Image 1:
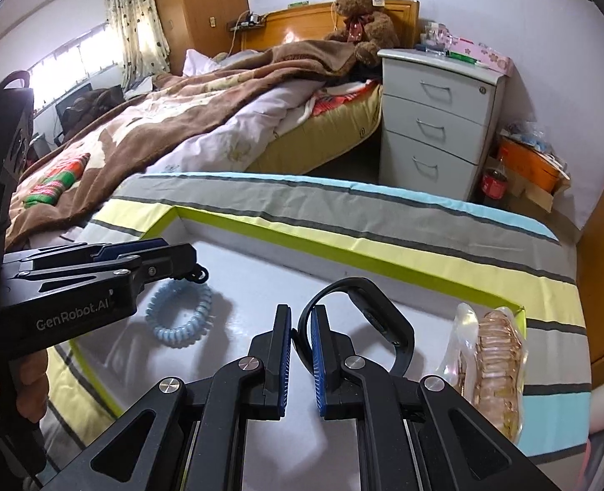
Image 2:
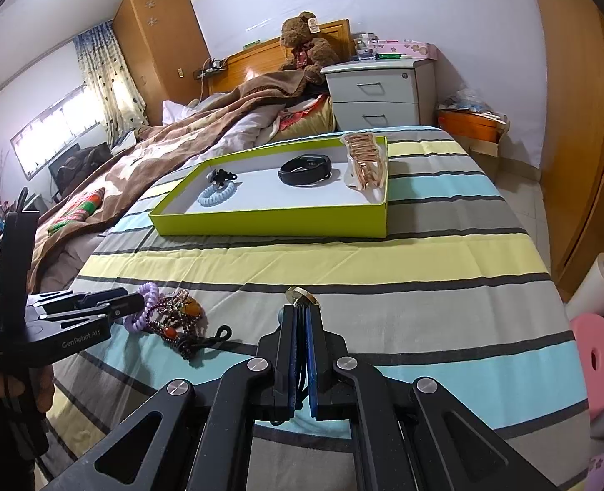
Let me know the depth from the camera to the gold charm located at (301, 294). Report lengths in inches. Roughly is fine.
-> 5 inches.
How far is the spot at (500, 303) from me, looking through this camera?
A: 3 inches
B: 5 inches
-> B
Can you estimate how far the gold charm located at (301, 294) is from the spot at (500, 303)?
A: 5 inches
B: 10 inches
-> A
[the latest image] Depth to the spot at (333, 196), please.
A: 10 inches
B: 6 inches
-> A
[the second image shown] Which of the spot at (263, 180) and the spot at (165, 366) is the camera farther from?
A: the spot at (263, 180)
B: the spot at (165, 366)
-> A
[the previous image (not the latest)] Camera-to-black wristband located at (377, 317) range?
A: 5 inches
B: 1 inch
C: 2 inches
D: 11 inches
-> A
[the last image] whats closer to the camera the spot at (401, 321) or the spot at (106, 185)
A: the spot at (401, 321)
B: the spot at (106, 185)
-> A
